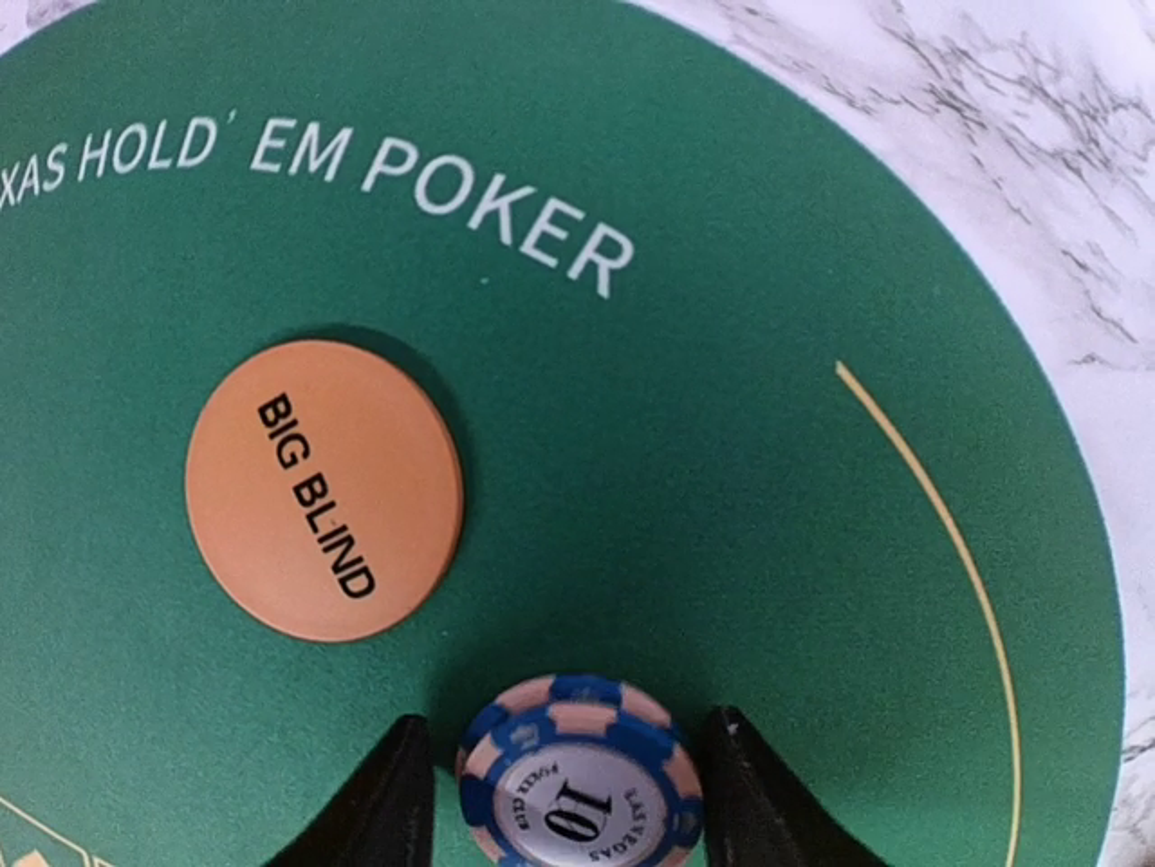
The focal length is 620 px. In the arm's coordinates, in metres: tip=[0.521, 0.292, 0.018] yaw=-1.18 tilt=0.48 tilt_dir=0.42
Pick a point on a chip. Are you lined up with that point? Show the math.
Chip: at (574, 784)
Going straight down, the gripper lands at: (569, 744)
Error right in the image ≈ 0.000 m
Error up in the image ≈ -0.004 m
Image right, in the arm's axes = (cos(yaw), sin(yaw)) = (cos(-1.18), sin(-1.18)) = (0.381, -0.925)
Image up, in the arm's axes = (-sin(yaw), cos(yaw)) = (0.925, 0.381)
Move = error right × image right + error up × image up = 0.000 × (0.381, -0.925) + (-0.004) × (0.925, 0.381) = (-0.004, -0.002) m
Goal = tip + move = (0.521, 0.292) + (-0.004, -0.002) = (0.517, 0.290) m
Distance to move = √((-0.004)² + (-0.002)²) = 0.004 m
Lined up (within 0.02 m)? 0.004 < 0.02, so yes
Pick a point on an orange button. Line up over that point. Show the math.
Orange button: at (322, 474)
Going straight down, the gripper lands at: (569, 744)
Error right in the image ≈ -0.040 m
Error up in the image ≈ 0.046 m
Image right, in the arm's axes = (cos(yaw), sin(yaw)) = (cos(-1.18), sin(-1.18)) = (0.381, -0.925)
Image up, in the arm's axes = (-sin(yaw), cos(yaw)) = (0.925, 0.381)
Move = error right × image right + error up × image up = -0.040 × (0.381, -0.925) + 0.046 × (0.925, 0.381) = (0.027, 0.055) m
Goal = tip + move = (0.521, 0.292) + (0.027, 0.055) = (0.548, 0.347) m
Distance to move = √(0.027² + 0.055²) = 0.061 m
Lined up to begin with (within 0.02 m)? 0.061 ≥ 0.02, so no
